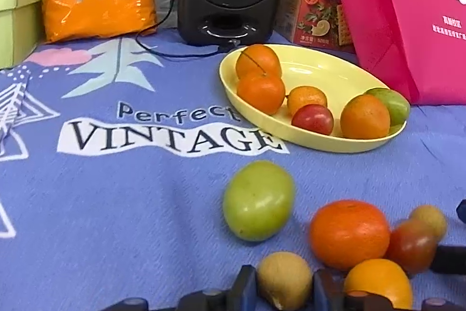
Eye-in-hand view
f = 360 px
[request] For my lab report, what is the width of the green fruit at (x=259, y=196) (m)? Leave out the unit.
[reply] 0.037
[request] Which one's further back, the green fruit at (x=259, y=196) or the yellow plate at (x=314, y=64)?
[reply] yellow plate
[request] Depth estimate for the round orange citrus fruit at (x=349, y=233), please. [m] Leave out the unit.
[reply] 0.174
